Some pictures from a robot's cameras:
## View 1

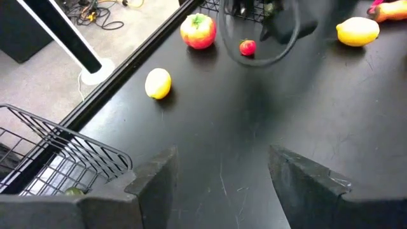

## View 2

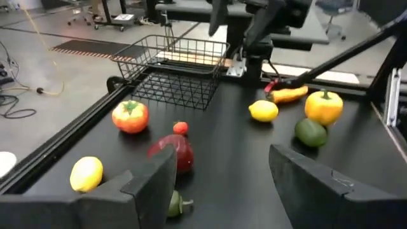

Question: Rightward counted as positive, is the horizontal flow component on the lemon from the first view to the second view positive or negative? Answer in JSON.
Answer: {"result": "negative"}

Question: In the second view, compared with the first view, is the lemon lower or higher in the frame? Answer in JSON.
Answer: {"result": "lower"}

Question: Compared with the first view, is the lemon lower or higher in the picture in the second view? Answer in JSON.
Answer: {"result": "lower"}

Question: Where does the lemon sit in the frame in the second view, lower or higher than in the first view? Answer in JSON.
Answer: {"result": "lower"}

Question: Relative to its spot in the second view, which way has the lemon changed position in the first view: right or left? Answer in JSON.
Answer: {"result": "right"}

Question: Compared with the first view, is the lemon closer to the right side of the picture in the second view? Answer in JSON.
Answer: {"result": "no"}

